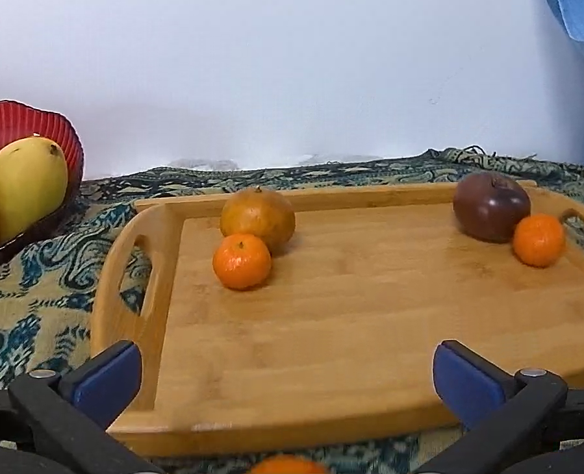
Question: Tell me by how much pixel (191, 272) is farther from the camera than pixel (91, 449). Use meters.
Answer: 0.263 meters

Question: Tell me by how much pixel (316, 213) is farther from the camera than pixel (488, 310). Use meters.
Answer: 0.126 meters

Question: Roughly how far is pixel (412, 34) from pixel (185, 161) in the actual scene (meters)?
Answer: 0.356 meters

Question: Estimate depth: pixel (412, 34). Use meters.
Answer: 0.612 meters

Question: what depth is pixel (234, 31) at
Use meters.
Answer: 0.578 meters

